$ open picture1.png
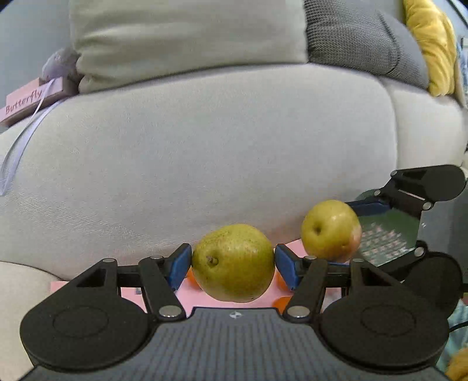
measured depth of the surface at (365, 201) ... 16.6 cm
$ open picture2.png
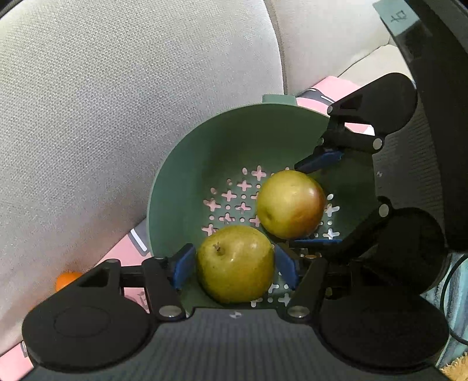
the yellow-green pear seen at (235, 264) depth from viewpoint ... 11.8 cm
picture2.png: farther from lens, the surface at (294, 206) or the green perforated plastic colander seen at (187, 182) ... The green perforated plastic colander seen at (187, 182)
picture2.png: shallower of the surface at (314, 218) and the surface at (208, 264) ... The surface at (208, 264)
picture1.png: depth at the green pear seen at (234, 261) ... 11.8 cm
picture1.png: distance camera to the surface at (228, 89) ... 25.7 cm
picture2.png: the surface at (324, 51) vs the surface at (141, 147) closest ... The surface at (141, 147)
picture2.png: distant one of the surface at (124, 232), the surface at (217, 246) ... The surface at (124, 232)
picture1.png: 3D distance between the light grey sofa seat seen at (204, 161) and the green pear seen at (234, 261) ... 17.2 cm
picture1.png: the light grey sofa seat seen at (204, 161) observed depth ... 26.7 cm
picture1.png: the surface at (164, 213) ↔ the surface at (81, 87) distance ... 21.3 cm
